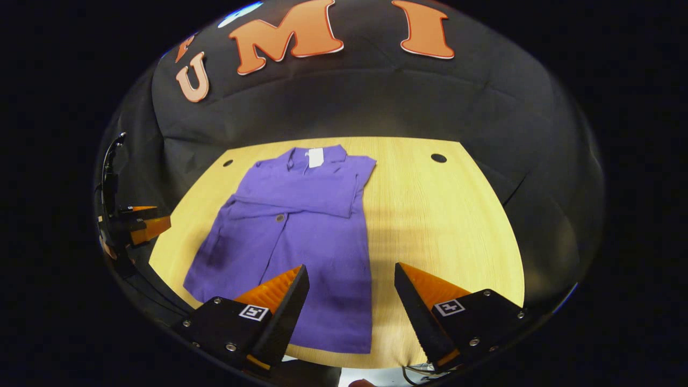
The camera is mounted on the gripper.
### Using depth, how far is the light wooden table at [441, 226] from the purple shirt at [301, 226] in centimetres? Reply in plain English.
The distance separating the light wooden table at [441, 226] and the purple shirt at [301, 226] is roughly 28.6 centimeters.

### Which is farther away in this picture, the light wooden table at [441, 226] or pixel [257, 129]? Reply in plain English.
Checking the light wooden table at [441, 226] against pixel [257, 129], the farther from the camera turns out to be pixel [257, 129].

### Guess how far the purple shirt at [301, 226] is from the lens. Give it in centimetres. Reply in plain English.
The distance from the camera to the purple shirt at [301, 226] is 33.9 centimeters.

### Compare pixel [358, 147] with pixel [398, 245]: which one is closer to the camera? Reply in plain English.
Between pixel [358, 147] and pixel [398, 245], the one closer to the camera is pixel [398, 245].

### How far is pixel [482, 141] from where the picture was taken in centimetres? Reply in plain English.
The depth of pixel [482, 141] is 48.3 centimeters.

